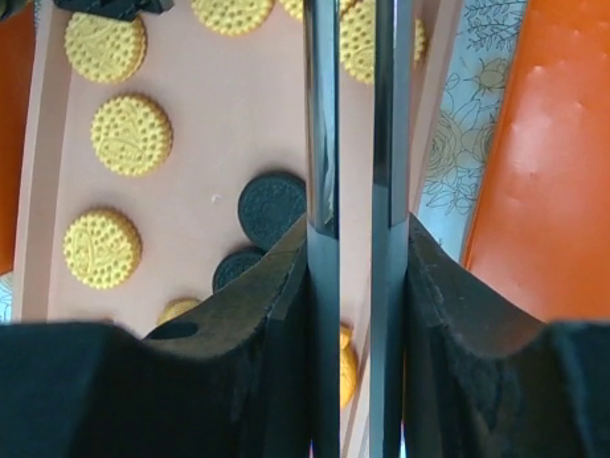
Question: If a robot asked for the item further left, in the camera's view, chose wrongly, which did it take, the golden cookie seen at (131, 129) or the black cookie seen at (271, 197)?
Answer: the black cookie

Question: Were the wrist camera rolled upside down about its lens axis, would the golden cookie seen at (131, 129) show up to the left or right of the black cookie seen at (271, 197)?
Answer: right

